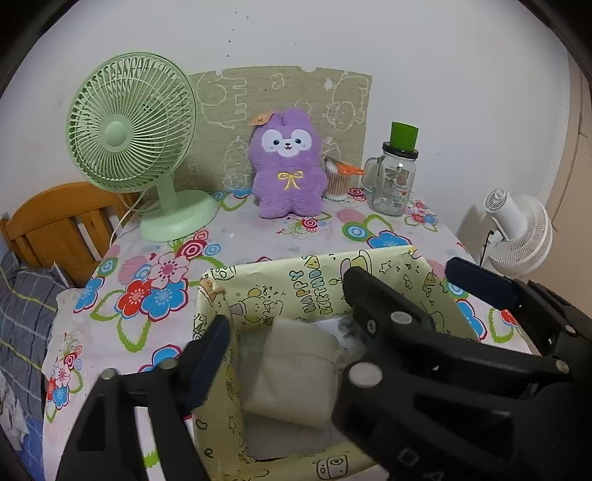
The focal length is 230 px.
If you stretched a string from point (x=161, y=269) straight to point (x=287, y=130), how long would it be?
12.8 in
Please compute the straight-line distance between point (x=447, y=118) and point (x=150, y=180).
26.7 in
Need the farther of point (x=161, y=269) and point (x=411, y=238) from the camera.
point (x=411, y=238)
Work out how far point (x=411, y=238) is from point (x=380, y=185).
4.7 in
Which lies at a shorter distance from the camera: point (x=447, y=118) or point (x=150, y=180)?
point (x=150, y=180)
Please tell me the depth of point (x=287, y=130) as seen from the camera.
14.8 in
